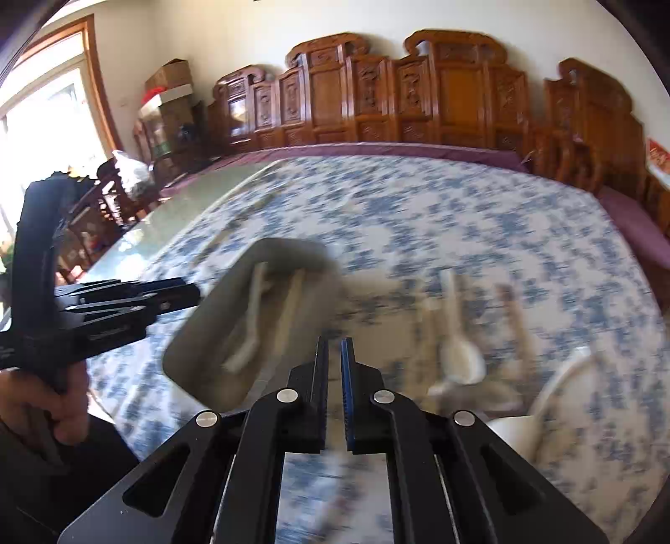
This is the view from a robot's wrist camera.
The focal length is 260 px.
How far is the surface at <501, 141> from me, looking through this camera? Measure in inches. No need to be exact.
35 in

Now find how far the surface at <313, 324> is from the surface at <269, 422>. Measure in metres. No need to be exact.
0.17 m

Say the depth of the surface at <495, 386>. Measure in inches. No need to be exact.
7 in

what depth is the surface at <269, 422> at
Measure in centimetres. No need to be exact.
7 cm

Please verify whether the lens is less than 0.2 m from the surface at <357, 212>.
no

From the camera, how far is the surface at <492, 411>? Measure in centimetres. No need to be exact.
17 cm

